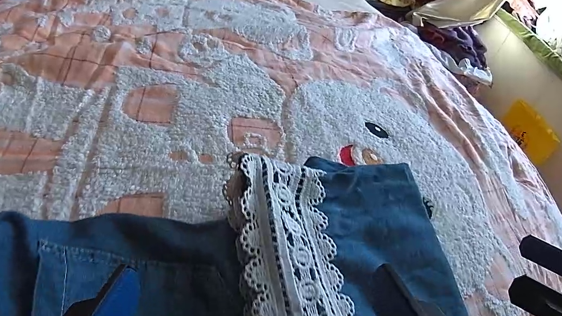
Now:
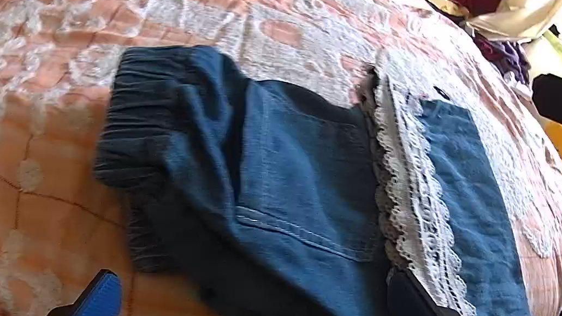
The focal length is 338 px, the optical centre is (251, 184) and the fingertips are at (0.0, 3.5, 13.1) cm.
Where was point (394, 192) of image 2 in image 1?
out of view
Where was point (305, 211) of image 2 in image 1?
out of view
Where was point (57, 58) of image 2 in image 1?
out of view
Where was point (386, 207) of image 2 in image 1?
out of view
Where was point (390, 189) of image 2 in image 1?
out of view
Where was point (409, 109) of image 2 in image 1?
[304, 202]
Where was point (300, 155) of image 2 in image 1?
out of view
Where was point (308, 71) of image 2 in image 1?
[177, 163]
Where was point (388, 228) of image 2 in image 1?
out of view
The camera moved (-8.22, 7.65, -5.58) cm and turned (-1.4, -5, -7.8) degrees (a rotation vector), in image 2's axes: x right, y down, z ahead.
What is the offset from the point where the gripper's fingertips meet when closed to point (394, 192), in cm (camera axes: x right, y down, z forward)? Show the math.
Same point in image 1: out of view, so can't triangulate
Estimated depth ≈ 20.0 cm
Right of the camera ≈ 9.0 cm
Down from the camera ≈ 0.5 cm
From the fingertips = (right, down, depth) - fingertips = (9.0, 0.5, 20.0) - (0.0, 3.5, 13.1) = (9.0, -3.0, 6.9) cm
Between the fingers? no
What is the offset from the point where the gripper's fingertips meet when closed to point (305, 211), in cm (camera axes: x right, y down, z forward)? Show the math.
Same point in image 1: out of view, so can't triangulate
Estimated depth ≈ 16.9 cm
Right of the camera = (x - centre x) × depth / focal length = (305 - 251) × 16.9 / 338 = 2.7 cm
Down from the camera = (y - centre y) × depth / focal length = (211 - 184) × 16.9 / 338 = 1.3 cm
From the fingertips = (right, down, depth) - fingertips = (2.7, 1.3, 16.9) - (0.0, 3.5, 13.1) = (2.7, -2.2, 3.8) cm
Between the fingers? no
